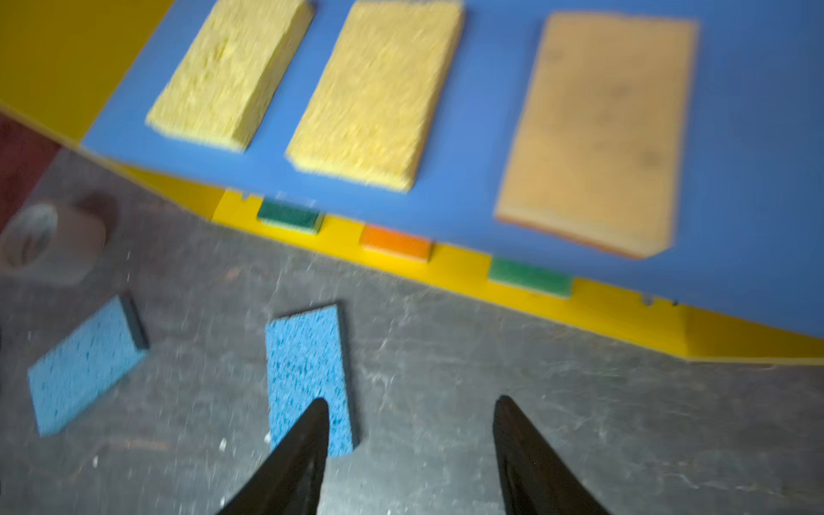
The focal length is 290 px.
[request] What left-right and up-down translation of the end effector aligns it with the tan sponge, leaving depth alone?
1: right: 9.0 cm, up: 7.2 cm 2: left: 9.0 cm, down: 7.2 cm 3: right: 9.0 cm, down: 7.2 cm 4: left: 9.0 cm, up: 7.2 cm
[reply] 1
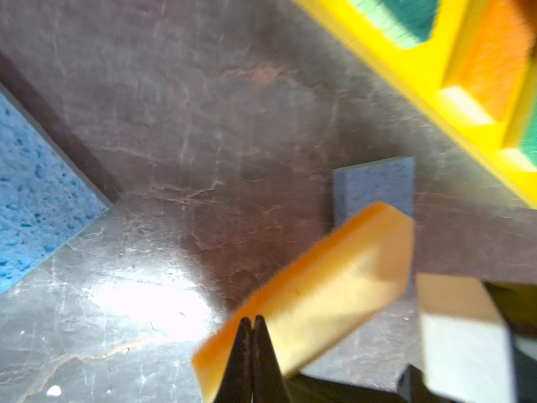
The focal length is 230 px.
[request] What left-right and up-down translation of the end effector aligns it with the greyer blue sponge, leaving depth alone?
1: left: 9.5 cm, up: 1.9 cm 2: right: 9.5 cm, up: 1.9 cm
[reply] 2
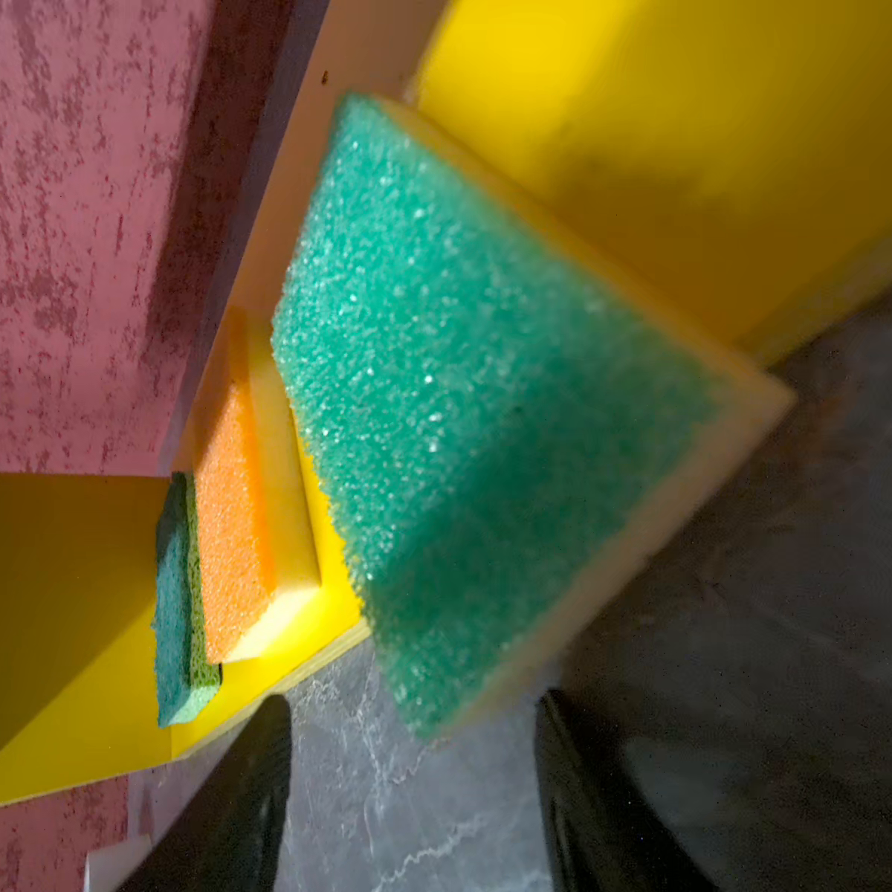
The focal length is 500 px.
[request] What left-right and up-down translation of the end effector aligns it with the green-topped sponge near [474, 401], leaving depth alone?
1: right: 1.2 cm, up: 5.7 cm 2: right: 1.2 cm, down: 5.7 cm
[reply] 1
